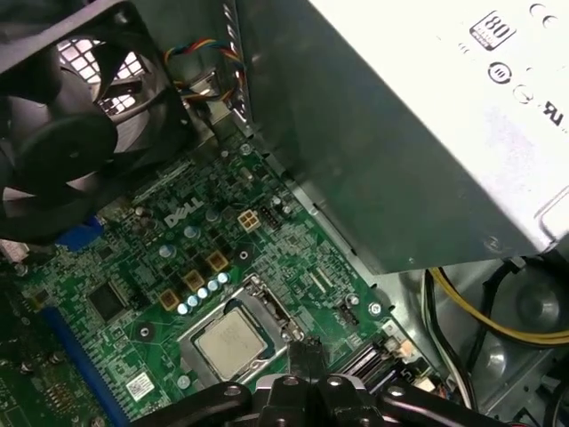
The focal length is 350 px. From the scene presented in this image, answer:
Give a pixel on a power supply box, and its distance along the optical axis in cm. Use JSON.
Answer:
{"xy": [427, 133], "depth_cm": 9.1}

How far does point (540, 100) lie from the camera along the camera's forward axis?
0.09 meters

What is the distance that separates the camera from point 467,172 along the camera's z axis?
0.287 ft

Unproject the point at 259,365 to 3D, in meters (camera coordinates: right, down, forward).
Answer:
(-0.015, 0.086, 0.203)

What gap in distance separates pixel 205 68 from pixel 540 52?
158 mm

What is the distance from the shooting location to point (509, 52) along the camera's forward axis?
3.69 inches

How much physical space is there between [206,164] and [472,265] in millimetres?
189

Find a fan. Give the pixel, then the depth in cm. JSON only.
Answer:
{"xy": [62, 151], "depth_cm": 12.8}

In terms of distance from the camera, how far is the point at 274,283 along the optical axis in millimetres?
218

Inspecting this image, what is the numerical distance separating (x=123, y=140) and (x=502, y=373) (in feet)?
0.85

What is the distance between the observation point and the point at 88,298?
0.21 metres

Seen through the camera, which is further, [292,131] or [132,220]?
[132,220]

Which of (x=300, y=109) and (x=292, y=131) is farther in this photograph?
(x=292, y=131)

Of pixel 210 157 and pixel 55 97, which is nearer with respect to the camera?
pixel 55 97

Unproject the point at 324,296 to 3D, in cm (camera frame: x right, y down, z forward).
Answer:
(2.4, 4.9, 21.7)

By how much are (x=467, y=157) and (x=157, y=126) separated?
13.5 cm

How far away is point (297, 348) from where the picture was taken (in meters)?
0.14

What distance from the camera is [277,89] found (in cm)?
16.0

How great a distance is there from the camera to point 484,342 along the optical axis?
22.4 centimetres

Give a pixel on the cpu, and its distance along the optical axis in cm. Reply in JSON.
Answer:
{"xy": [229, 342], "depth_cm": 20.5}
